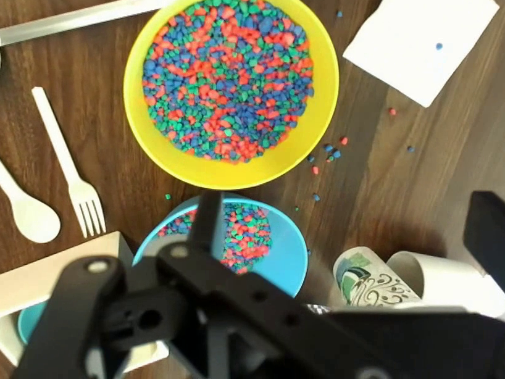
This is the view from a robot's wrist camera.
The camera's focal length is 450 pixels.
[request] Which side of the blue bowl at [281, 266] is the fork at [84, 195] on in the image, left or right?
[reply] left
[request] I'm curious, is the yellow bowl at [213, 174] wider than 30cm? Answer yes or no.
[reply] No.
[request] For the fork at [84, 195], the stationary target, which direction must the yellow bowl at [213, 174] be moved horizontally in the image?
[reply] left
